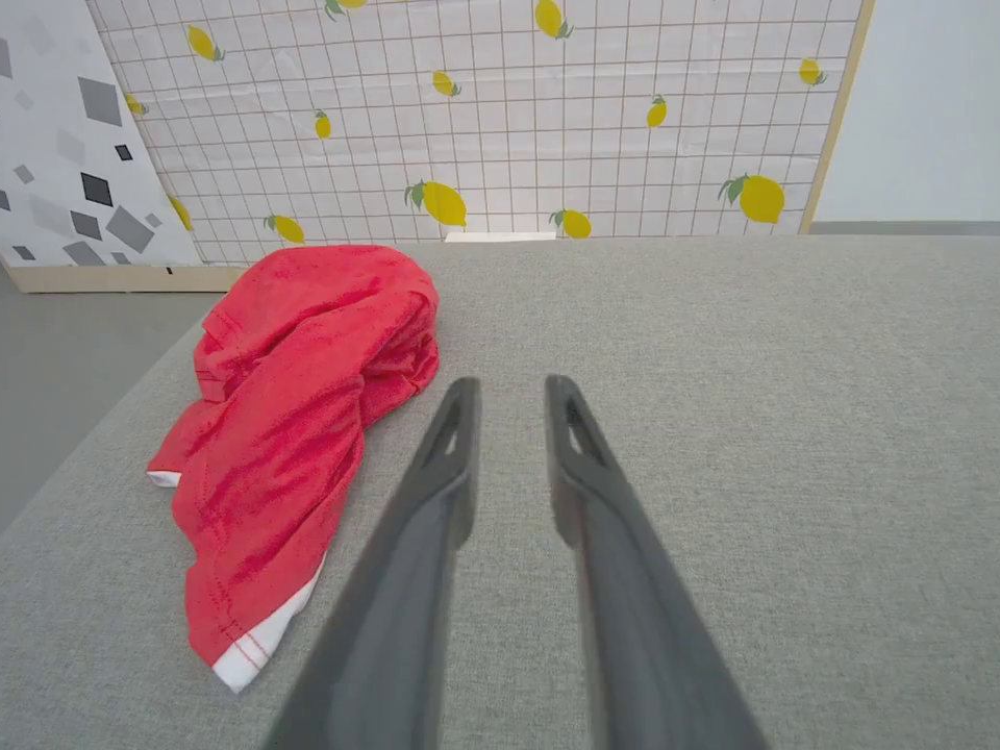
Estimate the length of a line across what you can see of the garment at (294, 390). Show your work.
Real span: about 24.6 cm
Edges: (185, 585), (376, 246)
Span in the image = sqrt((376 - 185)^2 + (585 - 246)^2) = 389 px
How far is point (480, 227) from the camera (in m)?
1.046
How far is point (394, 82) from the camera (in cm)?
89.2
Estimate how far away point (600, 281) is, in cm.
42.1
